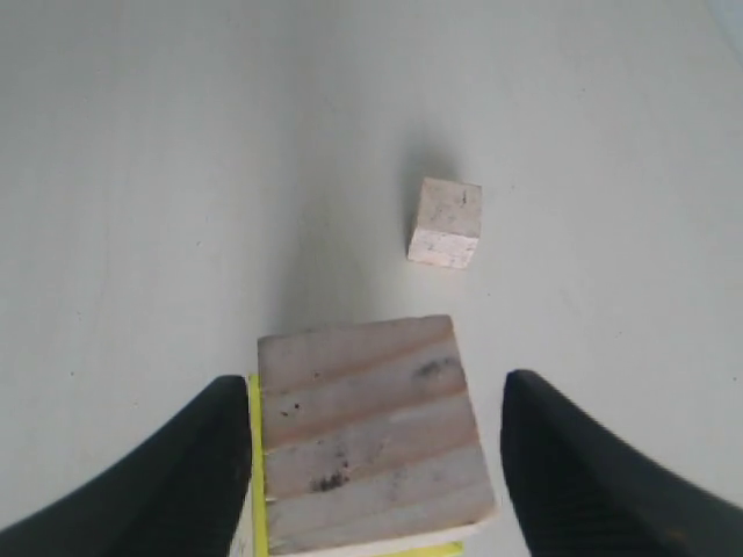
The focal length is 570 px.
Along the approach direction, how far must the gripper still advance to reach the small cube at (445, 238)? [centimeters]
22.9 centimeters.

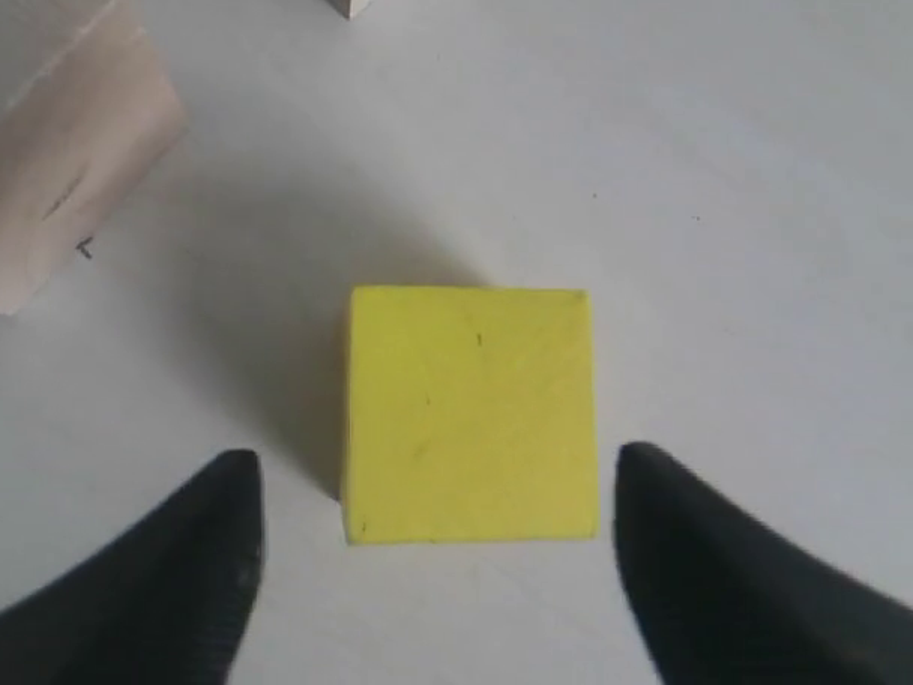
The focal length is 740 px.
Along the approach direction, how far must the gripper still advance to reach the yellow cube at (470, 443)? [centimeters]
5.0 centimeters.

